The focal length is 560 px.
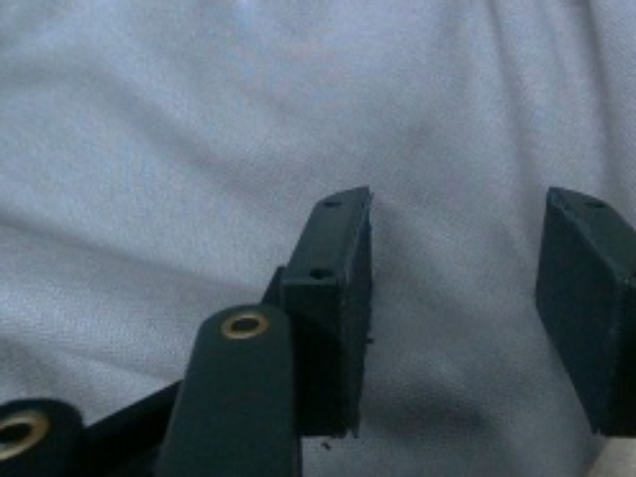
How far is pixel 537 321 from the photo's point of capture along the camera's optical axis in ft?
0.290

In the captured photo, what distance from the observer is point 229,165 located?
0.112m

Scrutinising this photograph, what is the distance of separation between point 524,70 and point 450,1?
0.103 ft

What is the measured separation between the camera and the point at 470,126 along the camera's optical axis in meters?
0.109

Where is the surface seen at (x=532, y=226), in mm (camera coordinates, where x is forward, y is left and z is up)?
(96, -39, 2)

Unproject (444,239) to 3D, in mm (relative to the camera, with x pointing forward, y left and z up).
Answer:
(97, -23, 0)

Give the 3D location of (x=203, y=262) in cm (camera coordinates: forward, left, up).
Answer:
(10.4, 2.0, -0.4)

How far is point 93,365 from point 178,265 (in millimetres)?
21

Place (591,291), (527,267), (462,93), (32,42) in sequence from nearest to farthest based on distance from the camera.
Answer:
(591,291), (527,267), (462,93), (32,42)

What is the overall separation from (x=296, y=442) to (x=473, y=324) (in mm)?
45

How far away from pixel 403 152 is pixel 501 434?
0.054 metres

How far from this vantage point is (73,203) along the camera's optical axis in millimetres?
110

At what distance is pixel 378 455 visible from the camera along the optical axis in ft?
0.279

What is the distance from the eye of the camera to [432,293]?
93mm

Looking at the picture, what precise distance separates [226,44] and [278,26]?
13 mm

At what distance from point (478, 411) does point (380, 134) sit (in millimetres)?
56

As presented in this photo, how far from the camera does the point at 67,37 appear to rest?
138mm

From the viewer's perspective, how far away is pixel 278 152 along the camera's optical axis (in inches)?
4.41

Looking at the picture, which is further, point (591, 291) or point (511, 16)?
point (511, 16)

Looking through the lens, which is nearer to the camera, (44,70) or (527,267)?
(527,267)

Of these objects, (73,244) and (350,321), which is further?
(73,244)

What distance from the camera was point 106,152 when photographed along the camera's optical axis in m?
0.116

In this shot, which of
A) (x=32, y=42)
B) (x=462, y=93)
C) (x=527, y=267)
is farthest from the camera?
(x=32, y=42)
